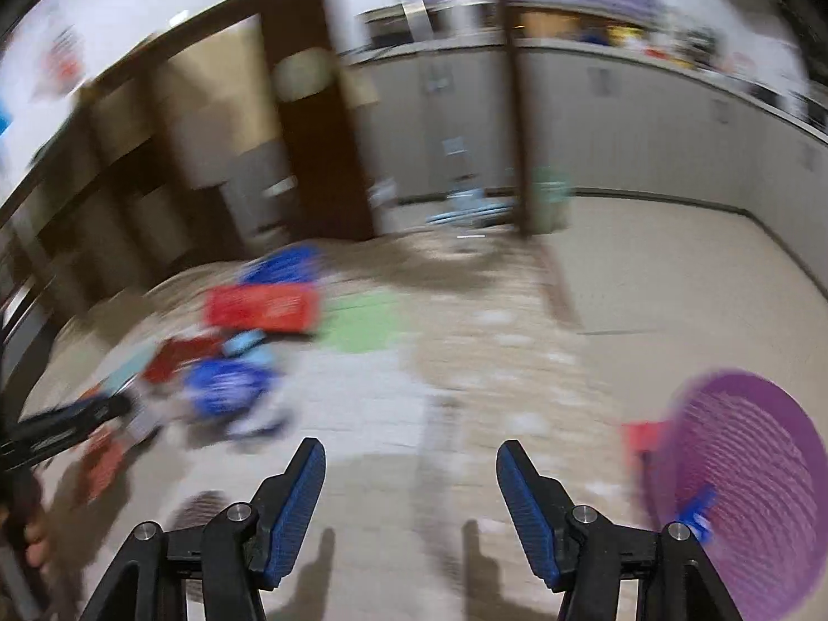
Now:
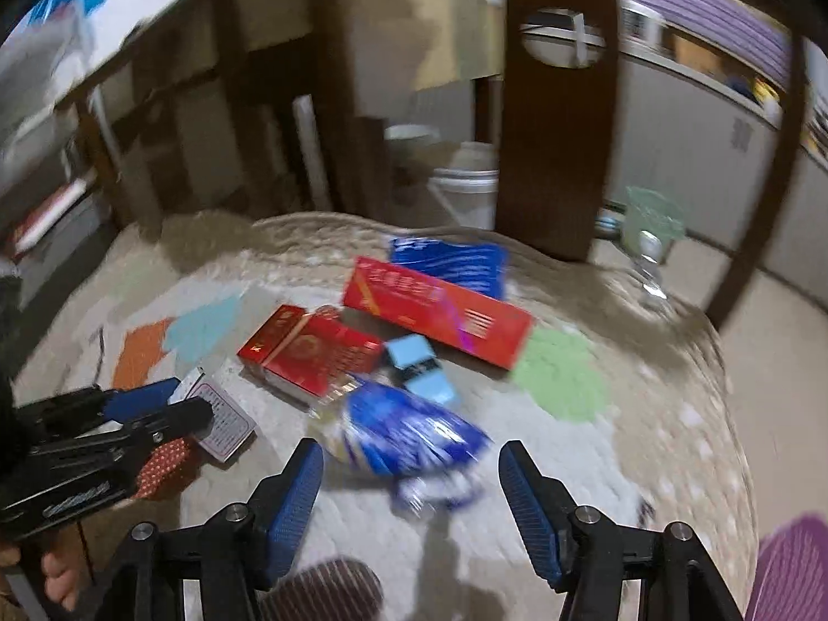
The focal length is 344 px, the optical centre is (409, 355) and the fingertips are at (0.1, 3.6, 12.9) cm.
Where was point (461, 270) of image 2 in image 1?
[280, 272]
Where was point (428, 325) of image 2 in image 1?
[256, 318]
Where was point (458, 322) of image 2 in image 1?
[273, 309]
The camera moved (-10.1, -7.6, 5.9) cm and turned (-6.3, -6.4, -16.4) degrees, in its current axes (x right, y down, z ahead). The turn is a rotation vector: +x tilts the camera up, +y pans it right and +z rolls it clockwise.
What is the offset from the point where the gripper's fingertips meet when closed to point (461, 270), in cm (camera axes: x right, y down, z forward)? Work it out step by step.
Match in image 1: (280, 272)
Lens distortion: too large to triangulate
Depth by eye ≈ 24.8 cm
Right of the camera ≈ 3.9 cm
Down from the camera ≈ -6.3 cm
From the fingertips = (right, down, depth) - fingertips = (3.9, -6.3, 24.8) - (0.1, 3.6, 12.9) = (3.8, -9.9, 11.9) cm
Between the fingers? no
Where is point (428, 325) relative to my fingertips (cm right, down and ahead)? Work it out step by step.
Match in image 1: (256, 318)
Lens distortion: too large to triangulate
Depth by eye ≈ 23.0 cm
Right of the camera = (x - centre x) × depth / focal length = (428 - 409) × 23.0 / 344 = 1.3 cm
Down from the camera = (y - centre y) × depth / focal length = (325 - 355) × 23.0 / 344 = -2.0 cm
From the fingertips = (right, down, depth) - fingertips = (1.3, -2.0, 23.0) - (0.1, 3.6, 12.9) = (1.2, -5.6, 10.1) cm
Between the fingers? no
